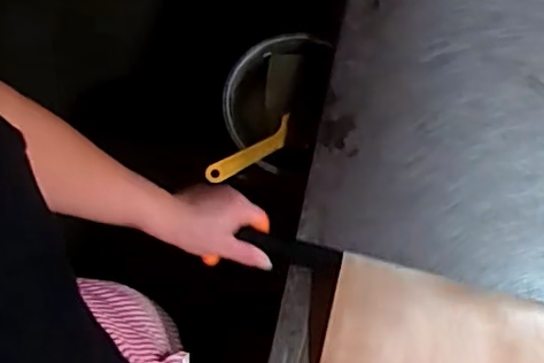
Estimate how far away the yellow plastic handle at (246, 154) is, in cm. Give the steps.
Edges: (205, 178), (288, 121)
Physical size ≈ 11.9 cm
Apparent size = √((288 - 205)² + (178 - 121)²) = 101 px
Focal length ≈ 670 px
Depth = focal length · physical size / apparent size = 670 · 11.9 / 101 = 78.9 cm
